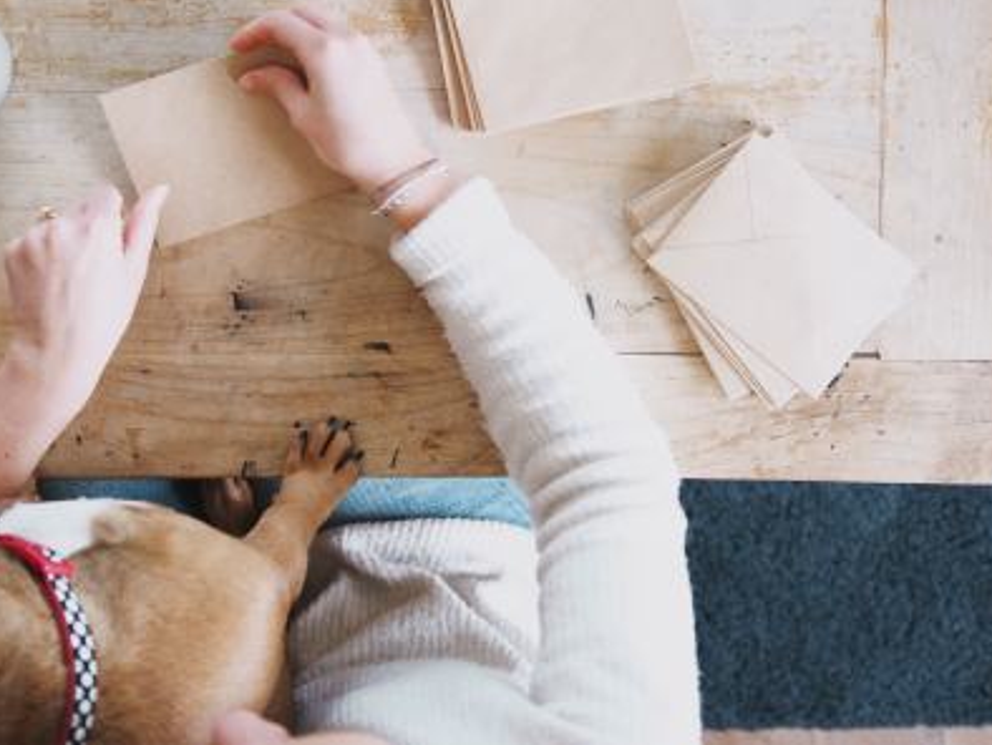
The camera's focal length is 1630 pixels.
Depth to the pile of brown paper cards seen at (766, 268), please.

0.980 metres

In this image, is the pile of brown paper cards seen at (766, 268) narrower than 0.05 metres? (yes/no)

no

